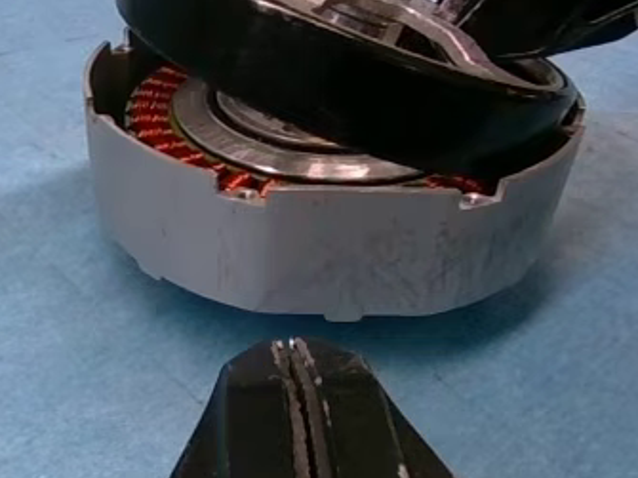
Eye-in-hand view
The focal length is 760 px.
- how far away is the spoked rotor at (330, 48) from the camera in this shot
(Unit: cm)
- The camera is separated from the spoked rotor at (330, 48) by 10.6 cm.
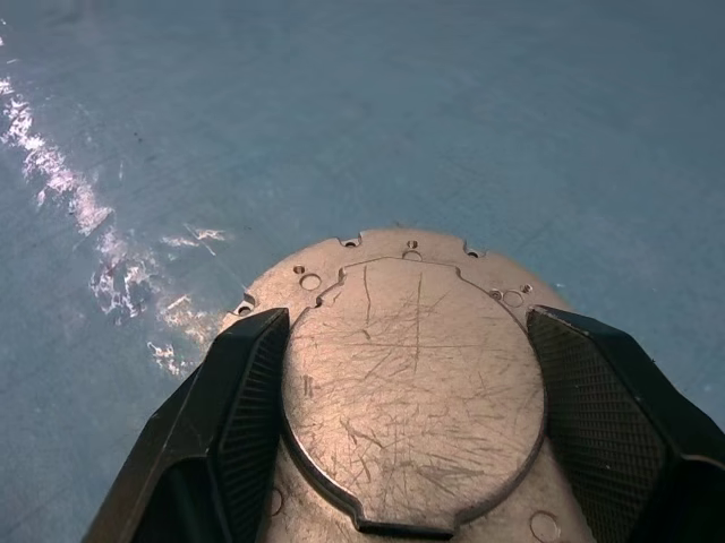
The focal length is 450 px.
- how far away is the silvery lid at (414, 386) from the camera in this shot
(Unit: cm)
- The camera is separated from the silvery lid at (414, 386) by 8.9 cm.
